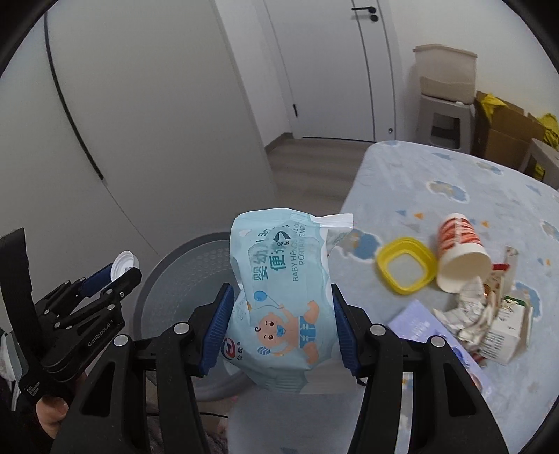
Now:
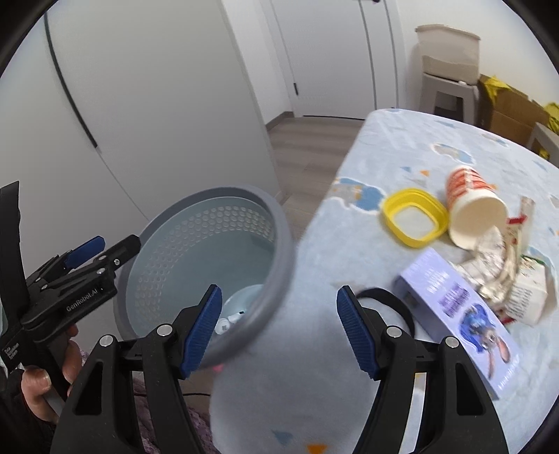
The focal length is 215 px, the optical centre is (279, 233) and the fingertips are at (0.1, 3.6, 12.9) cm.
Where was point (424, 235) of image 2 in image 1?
[413, 282]
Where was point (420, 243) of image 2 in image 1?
[408, 292]
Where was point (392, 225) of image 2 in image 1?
[385, 274]
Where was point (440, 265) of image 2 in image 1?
[423, 315]
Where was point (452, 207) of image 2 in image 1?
[441, 258]
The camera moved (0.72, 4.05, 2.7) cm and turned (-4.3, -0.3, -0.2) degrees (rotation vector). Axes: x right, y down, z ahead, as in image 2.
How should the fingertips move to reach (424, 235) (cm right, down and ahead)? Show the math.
Same point in image 1: (413, 282)
Lens distortion: too large to triangulate
Depth by eye ≈ 19.2 cm
Right of the camera ≈ 15.5 cm
Down from the camera ≈ 0.2 cm
Offset = (right, down, depth) - fingertips = (15.5, 0.2, 19.2) - (0.1, 3.6, 12.9) = (15.4, -3.4, 6.3) cm
Between the fingers? no
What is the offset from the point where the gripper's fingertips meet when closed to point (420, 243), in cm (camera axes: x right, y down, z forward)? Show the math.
Same point in image 1: (408, 292)
Lens distortion: too large to triangulate
Depth by eye ≈ 18.1 cm
Right of the camera ≈ 14.0 cm
Down from the camera ≈ 1.0 cm
Offset = (right, down, depth) - fingertips = (14.0, 1.0, 18.1) - (0.1, 3.6, 12.9) = (13.9, -2.6, 5.2) cm
Between the fingers? no
